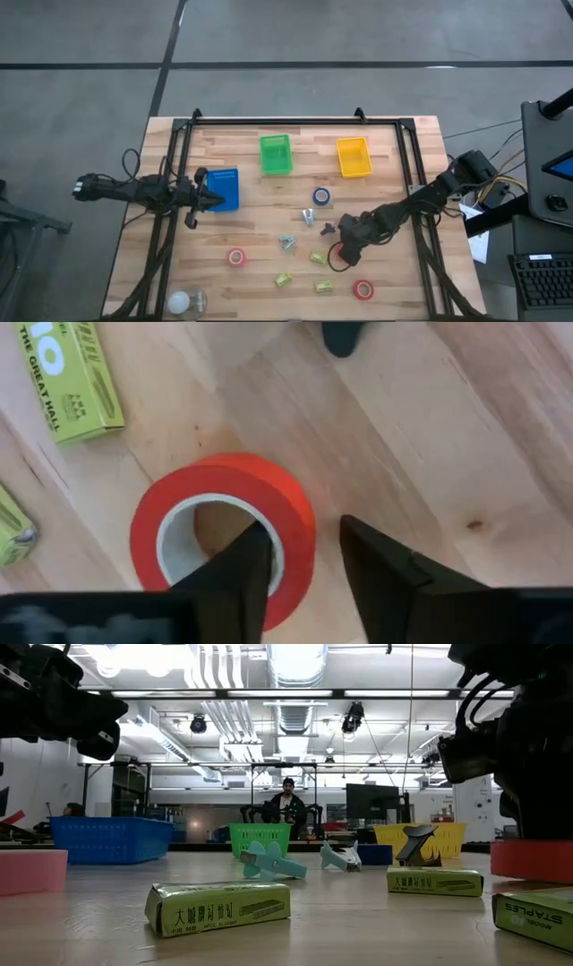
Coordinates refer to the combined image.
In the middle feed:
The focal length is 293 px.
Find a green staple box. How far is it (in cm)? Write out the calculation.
Pixel: (70, 377)
Opposite edges: (35, 386), (105, 362)
Size in pixels = √((105 - 35)² + (386 - 362)²) = 74 px
Physical size ≈ 2.8 cm
Depth = focal length × physical size / size in pixels = 293 × 2.8 / 74 = 11.1 cm
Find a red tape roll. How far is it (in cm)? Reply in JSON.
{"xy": [222, 535], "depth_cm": 12.1}
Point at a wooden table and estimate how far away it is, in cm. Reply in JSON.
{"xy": [430, 428], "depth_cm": 9.6}
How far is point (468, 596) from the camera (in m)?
0.049
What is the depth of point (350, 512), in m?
0.107
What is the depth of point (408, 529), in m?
0.104
